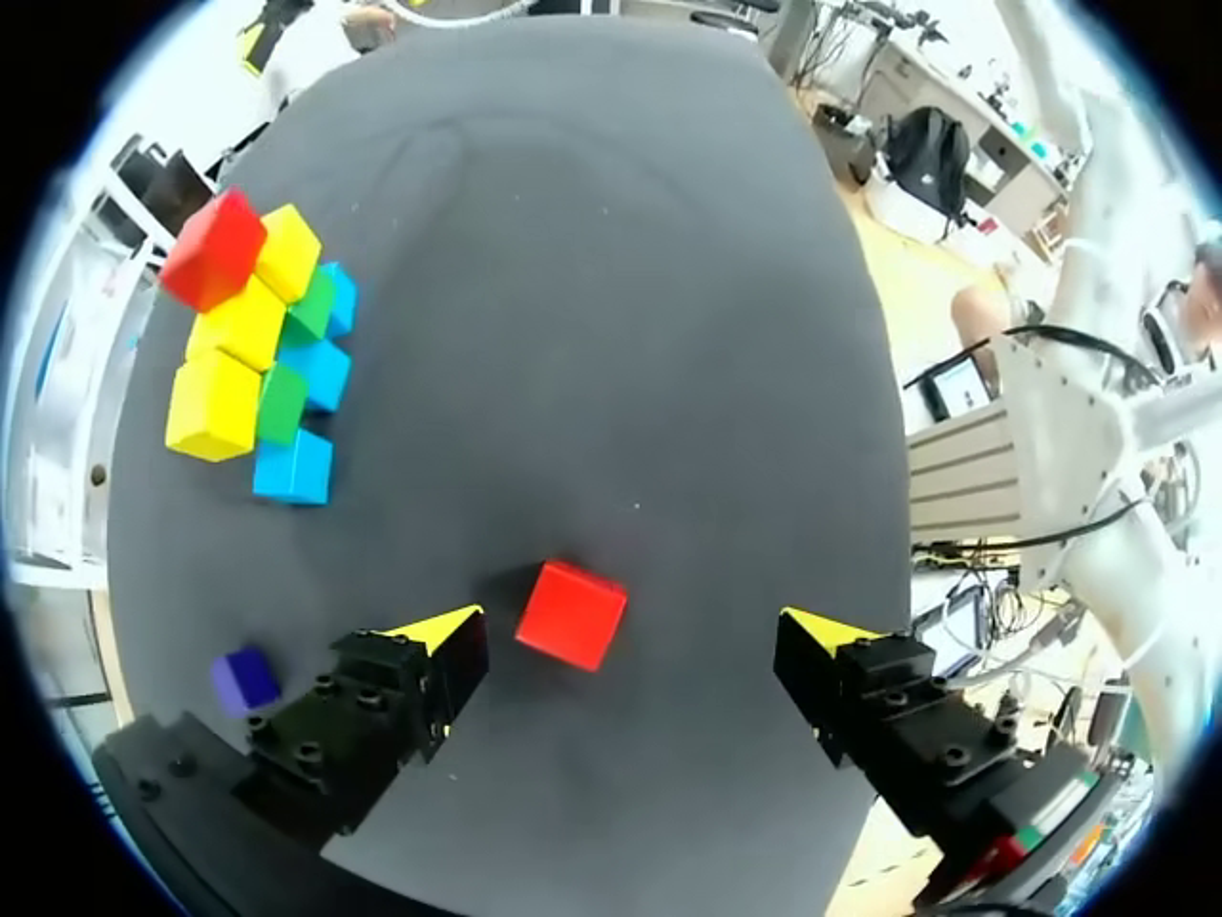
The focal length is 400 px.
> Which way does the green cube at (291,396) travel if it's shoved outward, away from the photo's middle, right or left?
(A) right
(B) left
(B) left
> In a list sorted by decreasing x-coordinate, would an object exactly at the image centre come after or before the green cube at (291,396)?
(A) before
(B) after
(A) before
